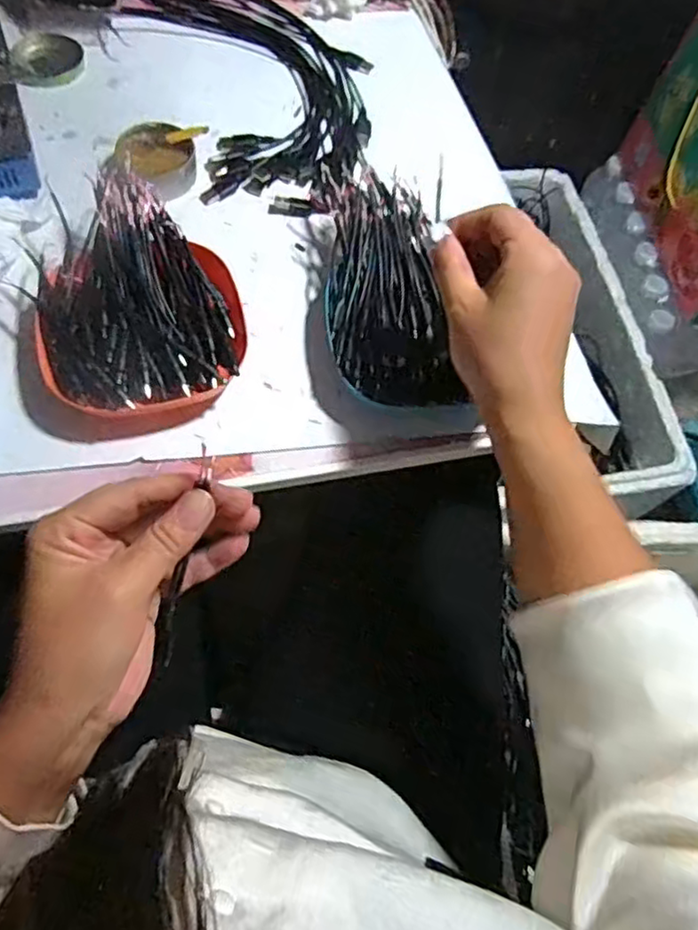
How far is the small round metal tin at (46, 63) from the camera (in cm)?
63.4
